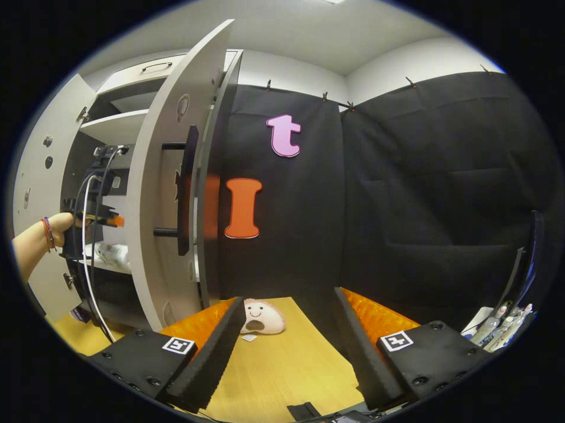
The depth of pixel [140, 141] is 12.0cm.
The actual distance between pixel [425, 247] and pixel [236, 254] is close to 90.7cm.
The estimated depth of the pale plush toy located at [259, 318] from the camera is 56.0cm.
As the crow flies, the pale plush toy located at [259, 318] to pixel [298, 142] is 100.2cm.
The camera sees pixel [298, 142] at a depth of 101.9cm.
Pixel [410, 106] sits 72.1cm from the camera.
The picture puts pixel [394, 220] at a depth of 84.6cm.
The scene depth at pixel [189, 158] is 16.4cm.
